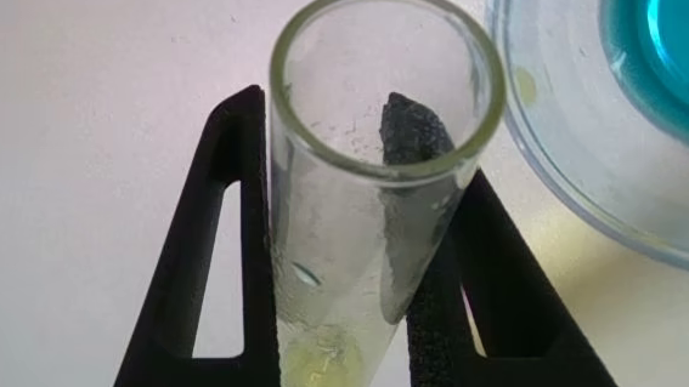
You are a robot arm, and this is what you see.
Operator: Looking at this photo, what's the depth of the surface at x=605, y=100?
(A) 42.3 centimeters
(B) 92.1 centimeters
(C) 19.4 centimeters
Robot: C
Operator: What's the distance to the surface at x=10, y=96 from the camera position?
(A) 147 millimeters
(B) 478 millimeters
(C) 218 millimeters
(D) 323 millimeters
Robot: D
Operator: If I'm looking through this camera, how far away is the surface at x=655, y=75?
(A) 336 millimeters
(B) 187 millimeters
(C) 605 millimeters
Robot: B
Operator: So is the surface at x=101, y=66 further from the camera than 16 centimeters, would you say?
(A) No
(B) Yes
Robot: B
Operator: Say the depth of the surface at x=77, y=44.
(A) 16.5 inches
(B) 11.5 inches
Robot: B
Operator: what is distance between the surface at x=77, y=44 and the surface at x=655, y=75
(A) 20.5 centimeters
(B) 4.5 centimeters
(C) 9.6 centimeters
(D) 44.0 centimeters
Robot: A
